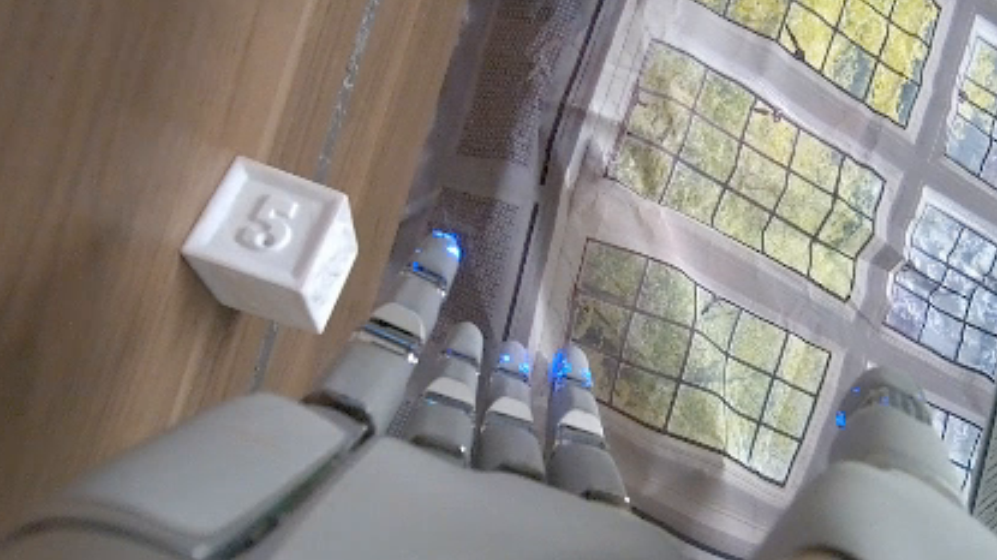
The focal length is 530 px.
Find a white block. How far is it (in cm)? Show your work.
Position in the image: (270, 246)
Edge pixels: (247, 310), (297, 177)
Apparent size = √((297 − 247)² + (310 − 177)²) = 142 px
Physical size ≈ 6.6 cm
Distance from the camera = focal length × physical size / apparent size = 530 × 6.6 / 142 = 24.6 cm
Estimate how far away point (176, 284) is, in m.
0.242
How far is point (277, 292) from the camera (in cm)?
25.3
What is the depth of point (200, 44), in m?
0.211
